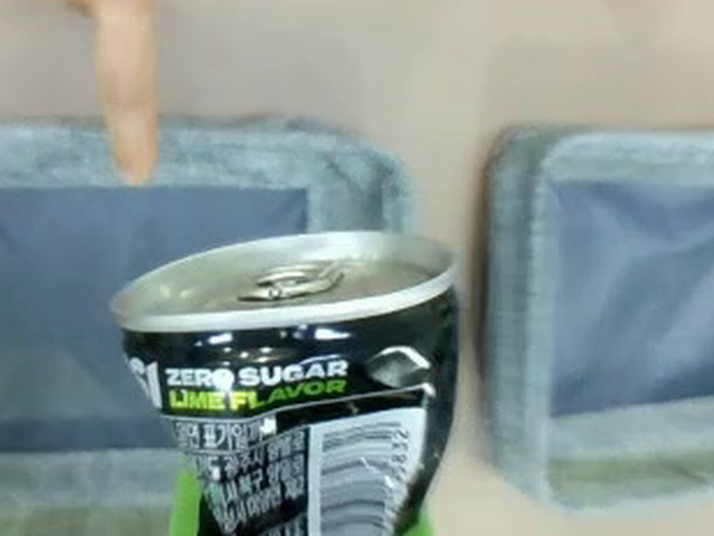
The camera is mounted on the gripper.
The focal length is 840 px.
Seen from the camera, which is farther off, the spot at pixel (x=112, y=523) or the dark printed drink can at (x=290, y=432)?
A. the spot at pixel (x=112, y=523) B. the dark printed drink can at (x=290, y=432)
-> A
